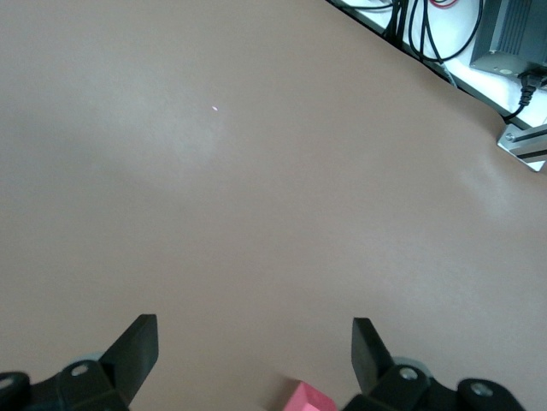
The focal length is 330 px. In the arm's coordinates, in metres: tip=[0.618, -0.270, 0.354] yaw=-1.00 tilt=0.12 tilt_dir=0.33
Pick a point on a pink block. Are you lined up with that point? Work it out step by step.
Pink block: at (306, 398)
Going straight down, the gripper lands at: (264, 254)
Error right in the picture ≈ 0.058 m
Error up in the picture ≈ -0.208 m
Picture right, in the arm's axes = (cos(yaw), sin(yaw)) = (cos(-1.00), sin(-1.00)) = (0.540, -0.841)
Picture up, in the arm's axes = (-sin(yaw), cos(yaw)) = (0.841, 0.540)
Move = error right × picture right + error up × picture up = 0.058 × (0.540, -0.841) + (-0.208) × (0.841, 0.540) = (-0.144, -0.161) m
Target = tip + move = (0.618, -0.270) + (-0.144, -0.161) = (0.474, -0.431) m
Length of the move = √((-0.144)² + (-0.161)²) = 0.216 m
Lined up (within 0.02 m)? 0.216 ≥ 0.02, so no
